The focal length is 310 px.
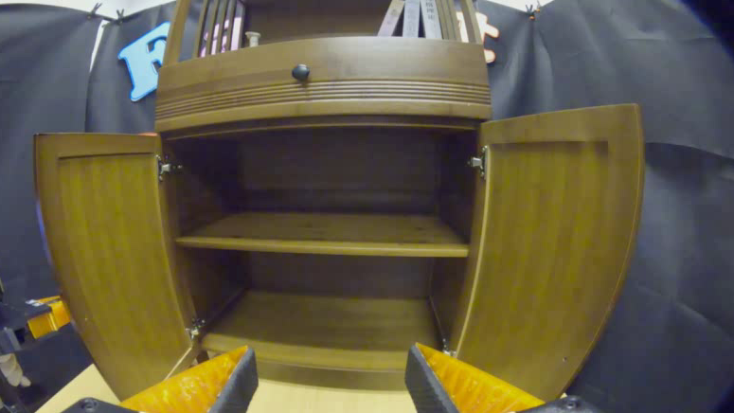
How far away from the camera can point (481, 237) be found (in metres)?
0.44

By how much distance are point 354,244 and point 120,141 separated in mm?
416

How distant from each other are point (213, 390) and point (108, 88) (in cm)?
117.4

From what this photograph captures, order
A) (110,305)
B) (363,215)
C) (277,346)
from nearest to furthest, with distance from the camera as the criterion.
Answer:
(110,305)
(277,346)
(363,215)

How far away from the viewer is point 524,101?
1.01 meters

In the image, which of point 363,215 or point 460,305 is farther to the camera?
point 363,215

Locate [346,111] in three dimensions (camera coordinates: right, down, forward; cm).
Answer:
(-2.7, -15.8, 42.1)

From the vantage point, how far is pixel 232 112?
41.7cm

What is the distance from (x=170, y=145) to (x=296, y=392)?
63.0 centimetres

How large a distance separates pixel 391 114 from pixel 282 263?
57.8 cm

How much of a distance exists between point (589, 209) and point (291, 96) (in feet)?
1.35

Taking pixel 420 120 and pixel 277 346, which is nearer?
pixel 420 120

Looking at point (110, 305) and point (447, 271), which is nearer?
point (110, 305)

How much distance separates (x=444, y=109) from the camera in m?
0.42

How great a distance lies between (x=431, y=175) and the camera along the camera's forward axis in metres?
0.77

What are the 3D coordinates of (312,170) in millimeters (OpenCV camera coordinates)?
(-139, -105, 761)

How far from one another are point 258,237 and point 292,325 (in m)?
0.30

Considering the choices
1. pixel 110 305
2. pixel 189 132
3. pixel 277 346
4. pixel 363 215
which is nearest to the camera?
pixel 110 305

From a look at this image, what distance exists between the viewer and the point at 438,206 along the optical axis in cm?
76.0

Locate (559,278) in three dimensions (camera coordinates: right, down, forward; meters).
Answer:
(0.197, 0.075, 0.253)

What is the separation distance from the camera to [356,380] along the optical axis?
1.929ft

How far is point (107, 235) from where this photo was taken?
304 millimetres

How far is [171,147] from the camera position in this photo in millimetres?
452
